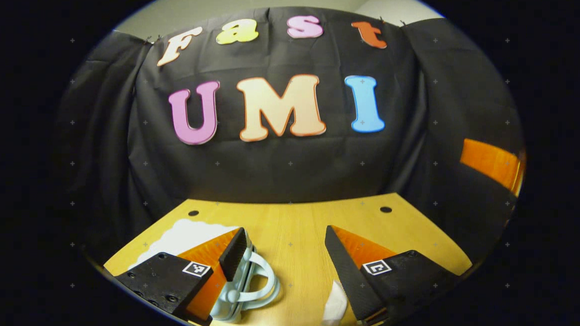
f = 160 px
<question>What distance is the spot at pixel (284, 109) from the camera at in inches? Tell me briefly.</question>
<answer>23.3 inches.</answer>
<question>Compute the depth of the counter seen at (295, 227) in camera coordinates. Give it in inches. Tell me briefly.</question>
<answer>Approximately 21.7 inches.</answer>
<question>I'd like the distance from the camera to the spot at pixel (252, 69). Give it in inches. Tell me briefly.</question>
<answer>Depth: 21.5 inches.</answer>
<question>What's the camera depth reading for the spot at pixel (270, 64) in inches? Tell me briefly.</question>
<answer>Somewhere near 21.5 inches.</answer>
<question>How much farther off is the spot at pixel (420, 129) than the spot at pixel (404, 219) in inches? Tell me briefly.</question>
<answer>By about 3.7 inches.</answer>
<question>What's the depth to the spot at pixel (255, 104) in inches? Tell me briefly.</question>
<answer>Roughly 23.1 inches.</answer>
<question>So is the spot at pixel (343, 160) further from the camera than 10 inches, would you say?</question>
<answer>yes</answer>
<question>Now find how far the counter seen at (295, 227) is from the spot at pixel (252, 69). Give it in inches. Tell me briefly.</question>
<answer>roughly 28.9 inches</answer>
